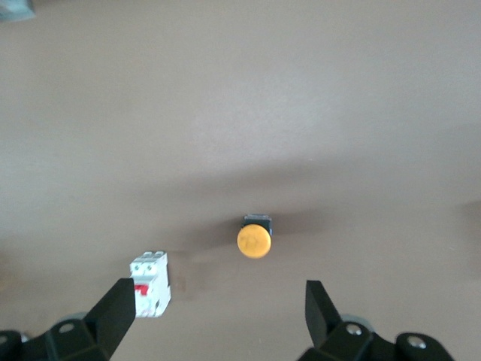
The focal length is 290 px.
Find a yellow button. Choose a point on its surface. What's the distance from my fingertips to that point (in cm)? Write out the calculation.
Where the fingertips would meet: pixel (223, 287), depth ~ 16.4 cm
Yellow button: pixel (252, 238), depth ~ 33.8 cm
Forward = object depth - fingertip depth = 33.8 - 16.4 = 17.4 cm
Right of the fingertips ~ 2.3 cm
Down from the fingertips ~ 0.6 cm
Straight-line distance = sqrt(forward**2 + right**2 + down**2) = sqrt(17.4**2 + 2.3**2 + 0.6**2) = 17.6 cm
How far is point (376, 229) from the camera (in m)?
0.40
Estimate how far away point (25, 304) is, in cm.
45.7
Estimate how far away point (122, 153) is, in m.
0.42
